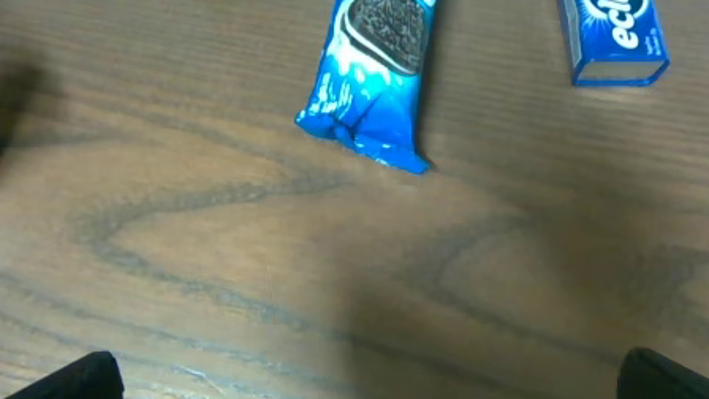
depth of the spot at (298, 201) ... 223 millimeters
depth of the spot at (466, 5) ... 263 millimeters
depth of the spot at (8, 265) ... 215 millimeters
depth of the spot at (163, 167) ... 230 millimeters
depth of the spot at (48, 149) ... 235 millimeters
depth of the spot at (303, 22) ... 260 millimeters
